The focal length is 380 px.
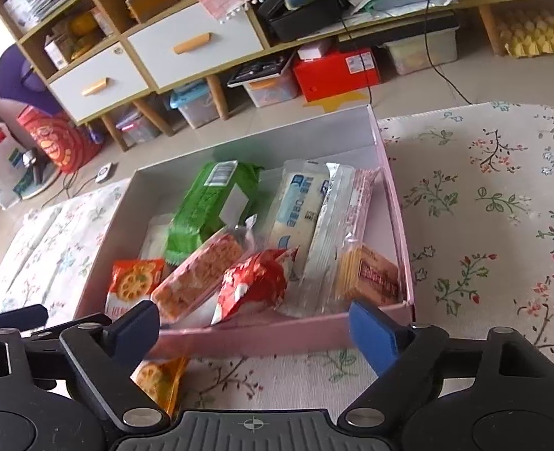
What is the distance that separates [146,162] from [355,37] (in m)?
0.79

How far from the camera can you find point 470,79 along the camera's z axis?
86.5 centimetres

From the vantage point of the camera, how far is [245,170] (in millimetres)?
331

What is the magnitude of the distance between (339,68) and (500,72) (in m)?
0.46

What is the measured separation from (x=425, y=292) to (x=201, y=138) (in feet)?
3.48

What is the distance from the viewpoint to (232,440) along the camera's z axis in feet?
0.17

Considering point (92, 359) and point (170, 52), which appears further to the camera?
point (170, 52)

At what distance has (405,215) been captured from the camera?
0.925 ft

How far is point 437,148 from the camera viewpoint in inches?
12.21

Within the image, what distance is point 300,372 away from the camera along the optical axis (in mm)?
232

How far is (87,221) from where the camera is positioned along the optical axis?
447 millimetres

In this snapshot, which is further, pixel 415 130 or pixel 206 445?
pixel 415 130

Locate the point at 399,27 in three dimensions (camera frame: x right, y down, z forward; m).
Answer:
(0.325, -0.509, 0.859)

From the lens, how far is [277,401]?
8.75 inches

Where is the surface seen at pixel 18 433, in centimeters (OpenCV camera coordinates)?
(-4.1, 3.4, 4.4)

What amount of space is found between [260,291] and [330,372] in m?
0.07

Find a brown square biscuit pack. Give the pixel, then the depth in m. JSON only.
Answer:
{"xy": [369, 273], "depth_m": 0.220}

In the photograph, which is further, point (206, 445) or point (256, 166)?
point (256, 166)
